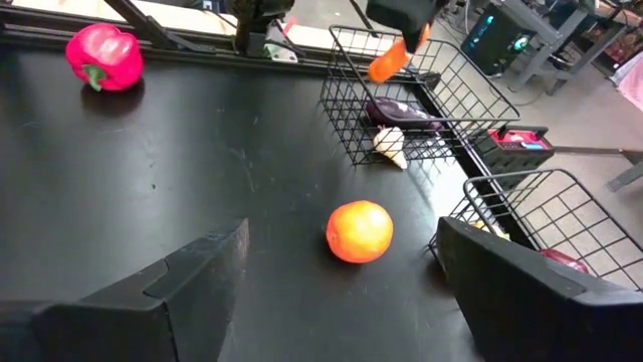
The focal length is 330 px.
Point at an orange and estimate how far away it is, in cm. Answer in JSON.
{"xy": [359, 230], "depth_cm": 36.4}
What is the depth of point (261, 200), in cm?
42.4
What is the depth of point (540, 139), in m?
1.642
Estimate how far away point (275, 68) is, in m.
0.610
